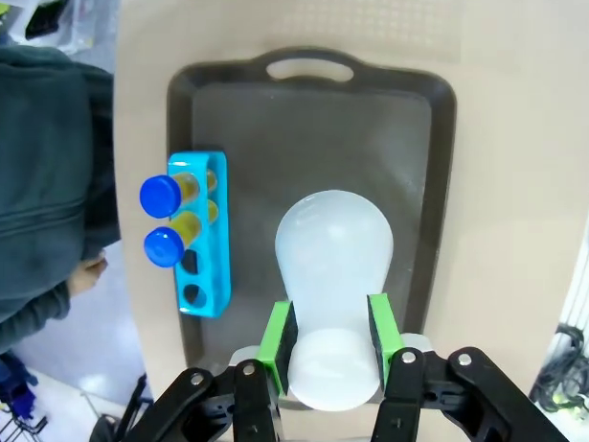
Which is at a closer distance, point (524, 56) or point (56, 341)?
point (524, 56)

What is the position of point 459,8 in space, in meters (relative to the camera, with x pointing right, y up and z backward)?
(0.173, 0.225, -0.290)

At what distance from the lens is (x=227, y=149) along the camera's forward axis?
35.9 centimetres

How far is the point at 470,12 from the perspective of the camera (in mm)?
289

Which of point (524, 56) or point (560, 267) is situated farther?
point (560, 267)

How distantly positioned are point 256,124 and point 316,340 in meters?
0.269

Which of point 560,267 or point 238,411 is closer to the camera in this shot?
point 238,411

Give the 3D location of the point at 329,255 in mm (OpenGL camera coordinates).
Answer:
(19, -18, -182)

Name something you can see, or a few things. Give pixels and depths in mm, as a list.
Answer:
- rack [200, 232]: 326 mm
- translucent white conical flask [335, 266]: 175 mm

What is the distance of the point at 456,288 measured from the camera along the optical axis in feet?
1.229

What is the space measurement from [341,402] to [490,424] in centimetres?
6.1

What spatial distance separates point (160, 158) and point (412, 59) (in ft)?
0.968

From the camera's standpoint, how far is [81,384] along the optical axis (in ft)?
5.926

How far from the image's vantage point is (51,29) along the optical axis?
0.974m

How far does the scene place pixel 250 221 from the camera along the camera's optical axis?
0.378m

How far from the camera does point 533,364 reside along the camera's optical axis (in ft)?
1.286

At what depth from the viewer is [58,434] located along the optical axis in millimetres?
2093

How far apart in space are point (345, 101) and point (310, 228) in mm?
184
